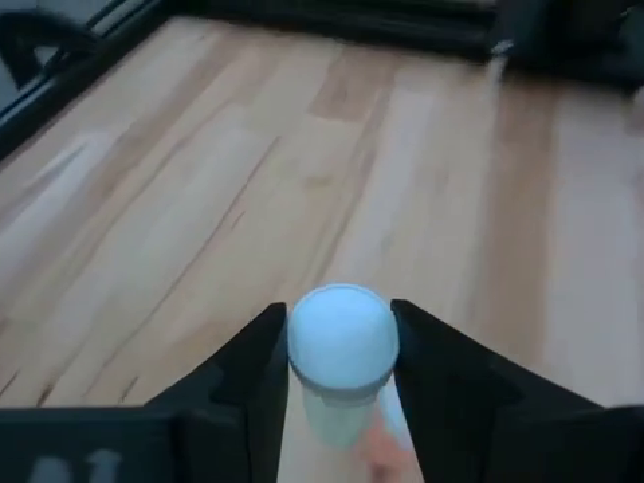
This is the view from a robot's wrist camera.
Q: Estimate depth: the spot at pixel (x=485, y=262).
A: approx. 0.243 metres
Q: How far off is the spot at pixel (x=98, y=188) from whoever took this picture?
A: approx. 0.279 metres
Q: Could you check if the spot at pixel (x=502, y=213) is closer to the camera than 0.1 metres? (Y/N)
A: N
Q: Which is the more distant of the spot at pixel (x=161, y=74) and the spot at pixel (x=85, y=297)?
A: the spot at pixel (x=161, y=74)
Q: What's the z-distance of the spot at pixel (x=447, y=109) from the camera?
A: approx. 0.329 metres
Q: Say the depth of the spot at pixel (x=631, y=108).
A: approx. 0.328 metres
